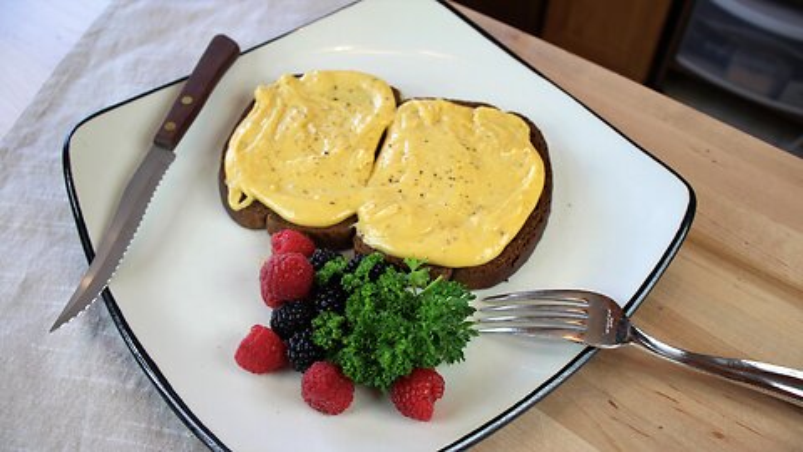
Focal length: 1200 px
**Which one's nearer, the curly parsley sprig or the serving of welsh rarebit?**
curly parsley sprig

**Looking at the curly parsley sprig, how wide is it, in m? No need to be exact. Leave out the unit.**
0.08

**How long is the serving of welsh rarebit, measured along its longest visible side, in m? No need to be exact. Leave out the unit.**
0.19

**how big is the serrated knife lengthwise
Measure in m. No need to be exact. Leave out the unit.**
0.20

